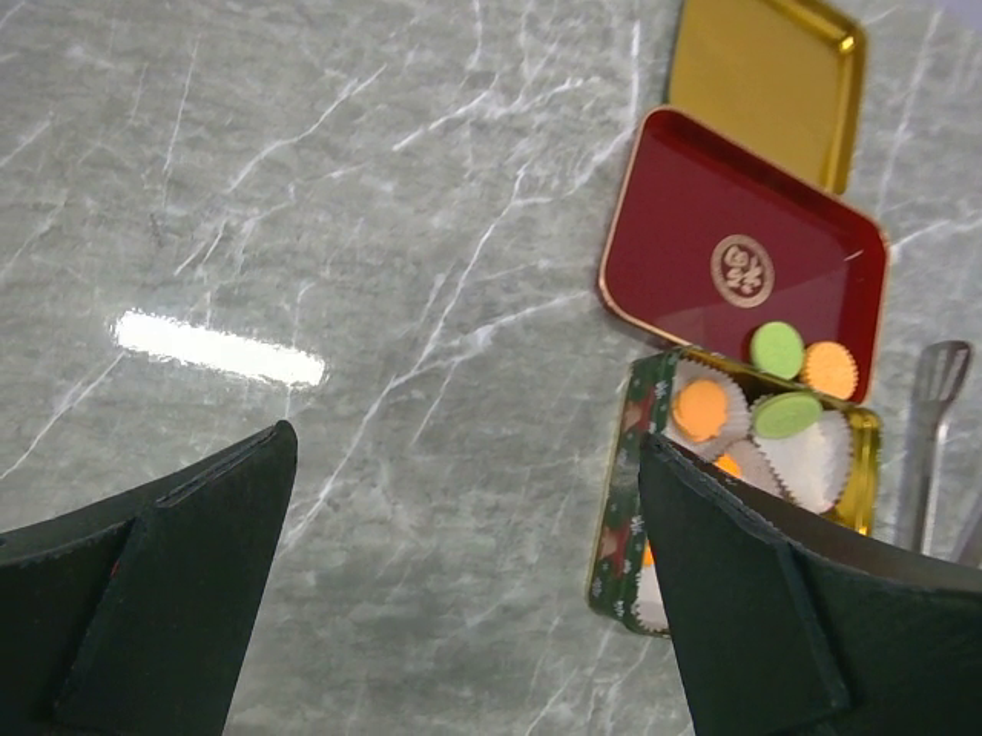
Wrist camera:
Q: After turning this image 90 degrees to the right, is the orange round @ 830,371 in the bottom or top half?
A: Bottom
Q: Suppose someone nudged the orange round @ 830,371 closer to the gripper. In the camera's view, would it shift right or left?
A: Left
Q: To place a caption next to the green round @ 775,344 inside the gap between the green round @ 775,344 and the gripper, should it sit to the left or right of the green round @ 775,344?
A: Left
